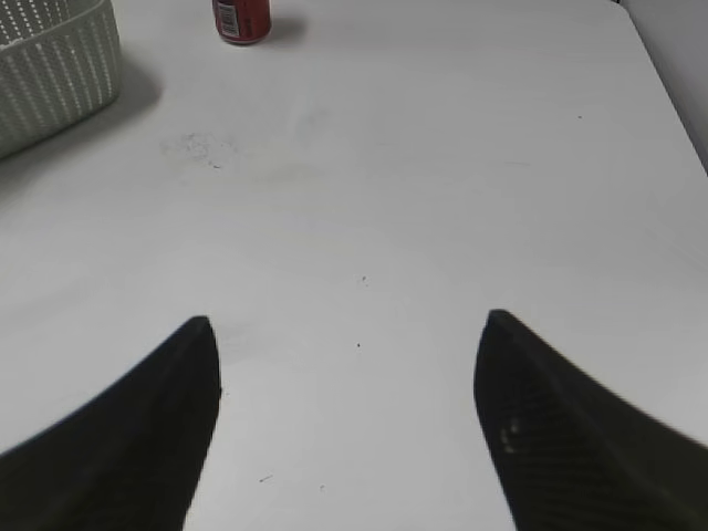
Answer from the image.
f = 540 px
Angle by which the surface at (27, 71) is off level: 83°
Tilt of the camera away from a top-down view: 36°
